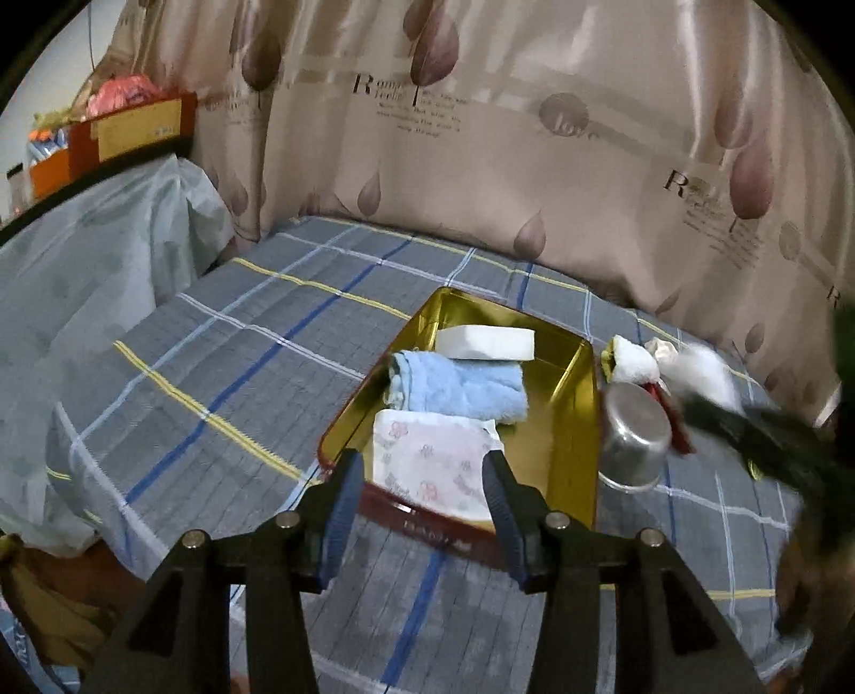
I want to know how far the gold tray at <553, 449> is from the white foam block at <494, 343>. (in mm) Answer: approx. 108 mm
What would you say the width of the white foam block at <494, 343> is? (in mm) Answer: approx. 28 mm
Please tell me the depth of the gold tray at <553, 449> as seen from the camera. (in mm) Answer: approx. 266 mm
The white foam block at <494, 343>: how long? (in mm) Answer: approx. 87 mm
